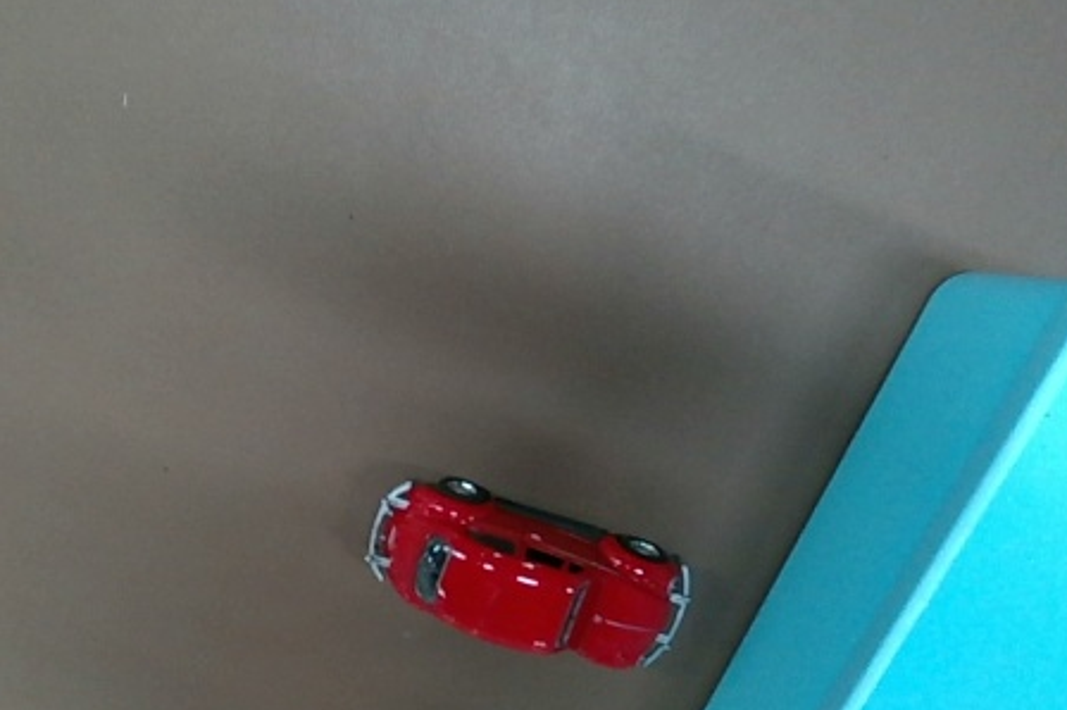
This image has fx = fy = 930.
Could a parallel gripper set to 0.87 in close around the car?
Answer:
no
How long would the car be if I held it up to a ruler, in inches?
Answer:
It measures roughly 4.5 in.
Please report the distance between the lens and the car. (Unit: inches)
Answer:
Looks like 11.9 in.
